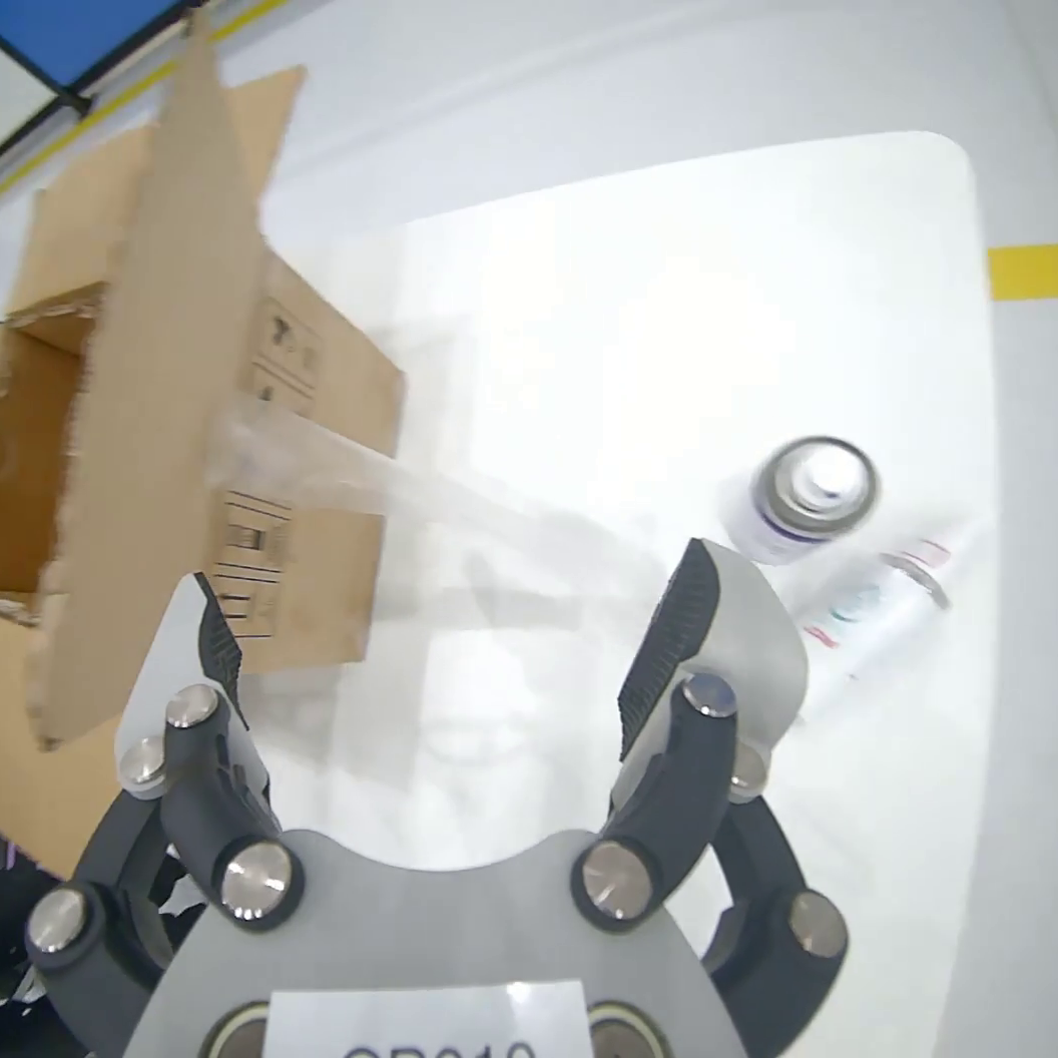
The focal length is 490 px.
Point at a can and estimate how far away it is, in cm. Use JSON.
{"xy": [816, 490], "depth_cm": 18.6}
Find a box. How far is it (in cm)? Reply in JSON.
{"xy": [40, 483], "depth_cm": 42.0}
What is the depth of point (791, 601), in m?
0.269
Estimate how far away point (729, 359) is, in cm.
30.7
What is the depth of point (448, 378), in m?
0.390
